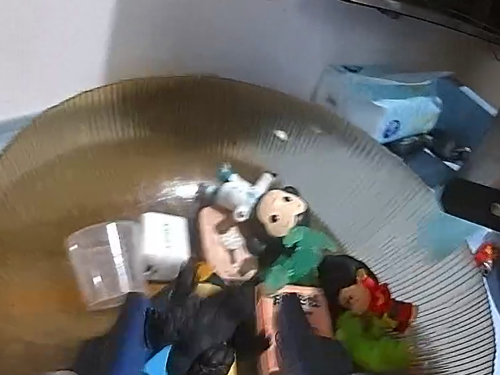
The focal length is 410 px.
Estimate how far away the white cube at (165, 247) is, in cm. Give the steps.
True span ≈ 2.8 cm
Edges: (140, 247), (190, 247)
Span in the image = 190 − 140 = 50 px
Depth = focal length × true span ÷ span in the image = 410 × 2.8 ÷ 50 = 23.0 cm
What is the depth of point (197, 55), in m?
0.323
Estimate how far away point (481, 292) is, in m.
0.191
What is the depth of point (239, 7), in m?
0.306
